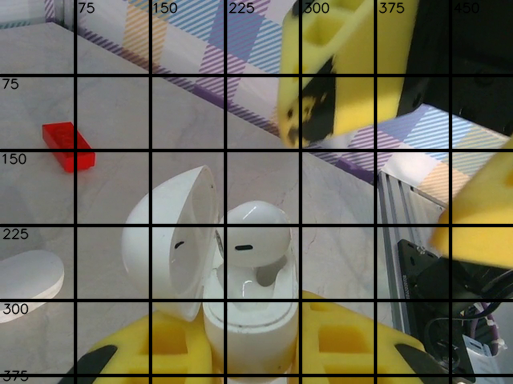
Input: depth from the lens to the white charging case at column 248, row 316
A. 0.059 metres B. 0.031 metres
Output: A
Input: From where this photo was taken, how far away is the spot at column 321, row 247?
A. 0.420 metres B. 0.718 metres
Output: A
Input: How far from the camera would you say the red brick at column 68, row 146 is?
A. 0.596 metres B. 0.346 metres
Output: B
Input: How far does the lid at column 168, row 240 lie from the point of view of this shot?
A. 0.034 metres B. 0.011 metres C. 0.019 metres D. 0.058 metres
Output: D
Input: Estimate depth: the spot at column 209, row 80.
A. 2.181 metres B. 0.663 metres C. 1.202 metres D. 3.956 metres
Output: B
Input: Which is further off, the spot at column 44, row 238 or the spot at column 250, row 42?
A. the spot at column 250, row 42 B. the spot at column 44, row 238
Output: A
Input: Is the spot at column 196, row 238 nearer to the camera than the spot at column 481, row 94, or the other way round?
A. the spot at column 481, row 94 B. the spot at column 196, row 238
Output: B
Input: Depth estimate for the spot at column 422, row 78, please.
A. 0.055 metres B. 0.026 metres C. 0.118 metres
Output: C
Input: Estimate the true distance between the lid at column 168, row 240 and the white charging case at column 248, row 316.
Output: 0.021 metres.
